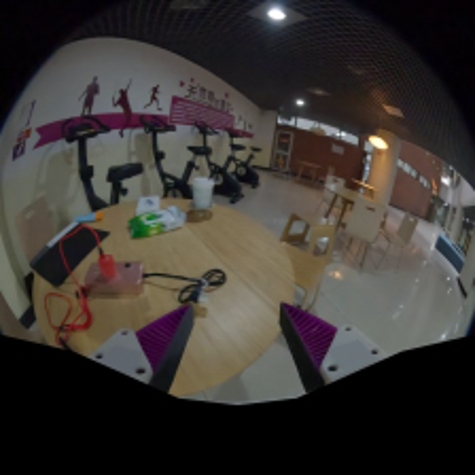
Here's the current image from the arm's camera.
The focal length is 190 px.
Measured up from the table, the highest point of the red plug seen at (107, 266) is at 3 inches.
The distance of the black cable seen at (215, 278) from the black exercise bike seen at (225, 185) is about 120 inches.
